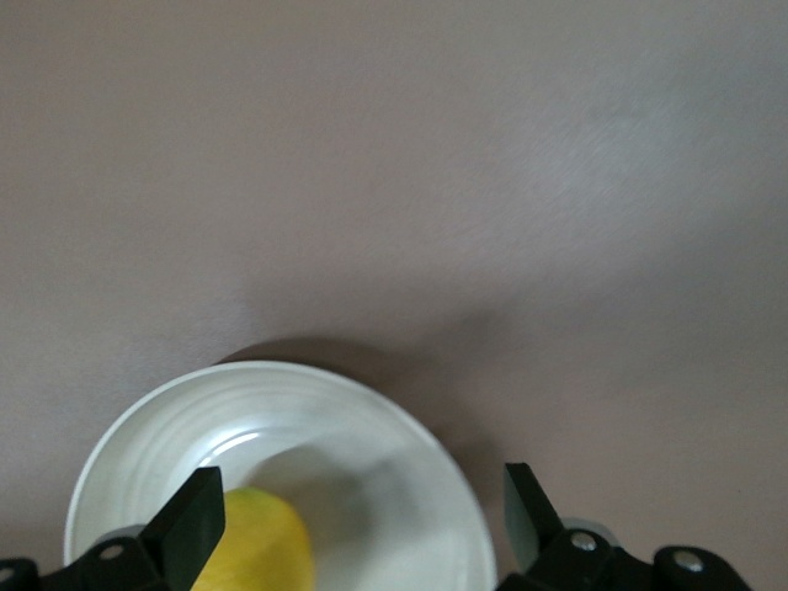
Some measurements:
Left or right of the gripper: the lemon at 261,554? left
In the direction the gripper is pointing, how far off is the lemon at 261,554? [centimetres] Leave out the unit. 2.4
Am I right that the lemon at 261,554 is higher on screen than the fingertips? no
